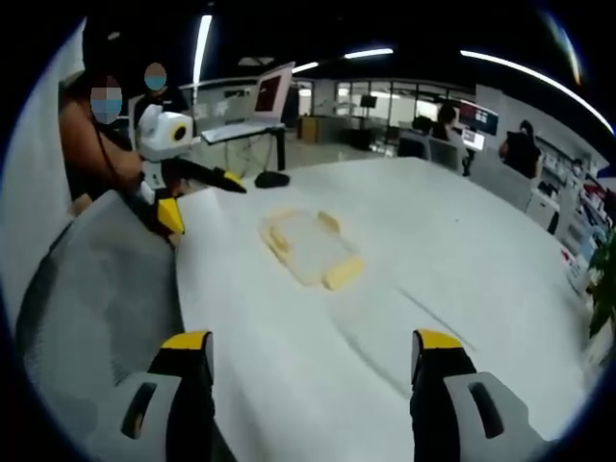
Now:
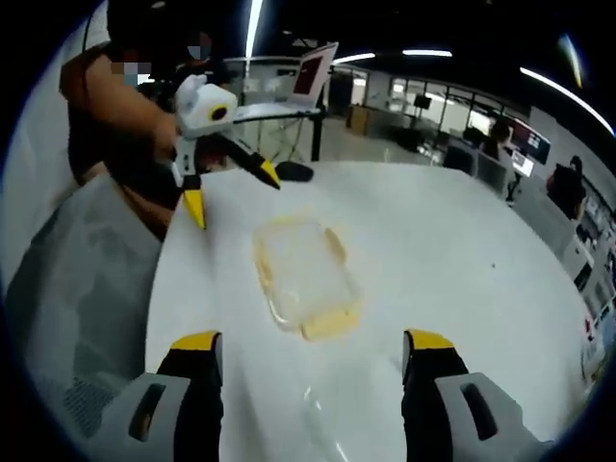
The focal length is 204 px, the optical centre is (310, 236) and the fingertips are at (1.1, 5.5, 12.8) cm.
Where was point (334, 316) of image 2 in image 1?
[344, 270]
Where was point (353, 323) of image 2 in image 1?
[361, 273]
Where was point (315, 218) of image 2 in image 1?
[305, 210]
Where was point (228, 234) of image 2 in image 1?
[235, 228]
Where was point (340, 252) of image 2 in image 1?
[336, 226]
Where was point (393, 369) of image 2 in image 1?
[403, 297]
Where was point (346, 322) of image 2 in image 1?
[355, 273]
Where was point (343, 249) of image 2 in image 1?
[339, 223]
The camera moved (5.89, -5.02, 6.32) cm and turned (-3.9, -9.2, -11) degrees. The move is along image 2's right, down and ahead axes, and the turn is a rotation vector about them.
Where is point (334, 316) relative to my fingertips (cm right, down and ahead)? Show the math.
Same point in image 1: (344, 270)
Lens distortion: too large to triangulate
Depth by eye ~ 21.6 cm
Right of the camera ~ 2.6 cm
Down from the camera ~ 9.0 cm
Offset = (right, down, depth) - fingertips = (2.6, 9.0, 21.6) - (1.1, 5.5, 12.8) = (1.5, 3.5, 8.8) cm
Between the fingers? no
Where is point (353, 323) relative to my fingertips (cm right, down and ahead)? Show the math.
Same point in image 1: (361, 273)
Lens distortion: too large to triangulate
Depth by eye ~ 21.1 cm
Right of the camera ~ 4.8 cm
Down from the camera ~ 9.8 cm
Offset = (right, down, depth) - fingertips = (4.8, 9.8, 21.1) - (1.1, 5.5, 12.8) = (3.7, 4.3, 8.3) cm
Between the fingers? no
